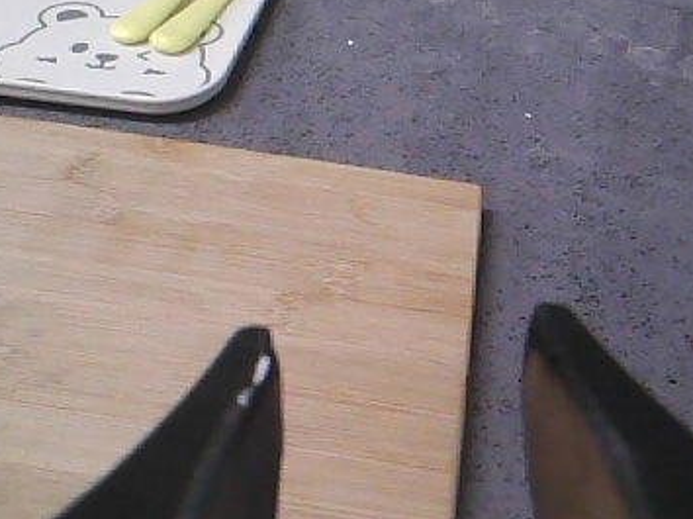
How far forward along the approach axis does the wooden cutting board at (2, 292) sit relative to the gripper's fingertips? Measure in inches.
8.2 in or so.
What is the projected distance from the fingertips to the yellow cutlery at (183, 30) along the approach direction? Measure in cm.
Around 42.2 cm to go.
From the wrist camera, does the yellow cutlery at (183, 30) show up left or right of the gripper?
left
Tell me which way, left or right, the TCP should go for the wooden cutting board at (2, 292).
Hmm, left.
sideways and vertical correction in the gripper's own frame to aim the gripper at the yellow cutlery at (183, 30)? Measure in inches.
The gripper should go 4.8 in left and 2.7 in down.
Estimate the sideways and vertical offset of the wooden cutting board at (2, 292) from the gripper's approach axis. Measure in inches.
It's 5.7 in left and 4.3 in down.
